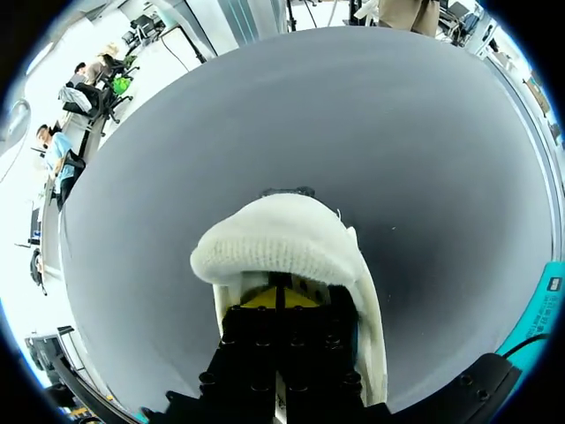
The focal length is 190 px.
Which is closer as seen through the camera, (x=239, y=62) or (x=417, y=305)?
(x=417, y=305)

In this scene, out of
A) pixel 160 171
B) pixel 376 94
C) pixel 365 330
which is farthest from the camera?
pixel 160 171

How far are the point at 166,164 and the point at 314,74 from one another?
0.703ft

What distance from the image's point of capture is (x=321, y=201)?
0.155m

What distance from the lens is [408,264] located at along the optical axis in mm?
133

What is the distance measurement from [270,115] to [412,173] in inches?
6.14

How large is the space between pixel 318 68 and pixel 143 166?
0.884ft

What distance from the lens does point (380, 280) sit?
136 millimetres

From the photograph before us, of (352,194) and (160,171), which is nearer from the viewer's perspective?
(352,194)

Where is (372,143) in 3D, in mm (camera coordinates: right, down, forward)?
(88, -70, 154)

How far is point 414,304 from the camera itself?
126 millimetres

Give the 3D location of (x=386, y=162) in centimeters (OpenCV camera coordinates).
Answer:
(9.8, -5.1, 14.9)

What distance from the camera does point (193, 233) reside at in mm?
171

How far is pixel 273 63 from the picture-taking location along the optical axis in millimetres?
193

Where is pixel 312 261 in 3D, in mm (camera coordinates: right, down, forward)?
(11, 15, 63)

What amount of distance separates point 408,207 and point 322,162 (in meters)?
0.090

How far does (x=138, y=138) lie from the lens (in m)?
0.219

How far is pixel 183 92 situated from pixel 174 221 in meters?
0.207

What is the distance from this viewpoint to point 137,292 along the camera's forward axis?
17.7 cm

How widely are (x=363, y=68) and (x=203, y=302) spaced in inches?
13.24

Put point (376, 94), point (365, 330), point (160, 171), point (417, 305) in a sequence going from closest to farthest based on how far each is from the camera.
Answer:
point (365, 330), point (417, 305), point (376, 94), point (160, 171)

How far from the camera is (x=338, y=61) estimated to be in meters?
0.177
